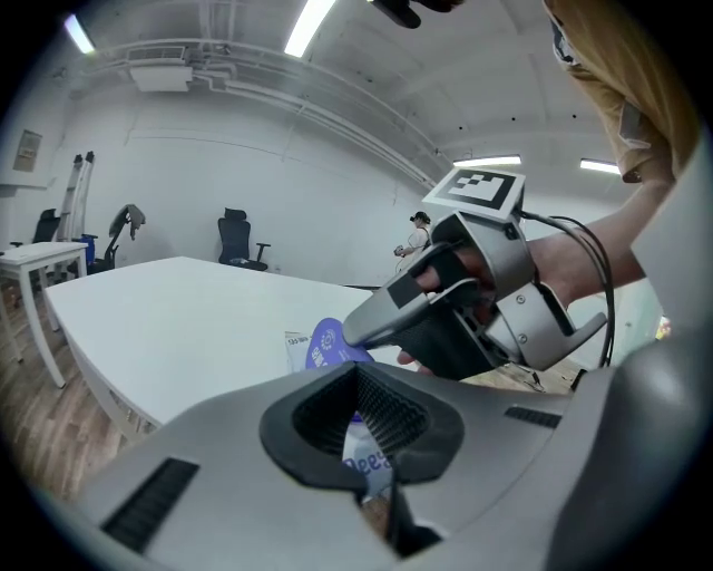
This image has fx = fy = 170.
Of point x=383, y=182 and point x=215, y=239, the shallower in depth is point x=215, y=239.
The scene depth at point x=289, y=299 is 0.44 meters.
The camera is separated from point x=286, y=230 by 2.49 meters.
Point x=241, y=187 lies at roughly 1.92 meters from the camera.
Of point x=210, y=336 and point x=352, y=151, the more remote from the camera is point x=352, y=151.
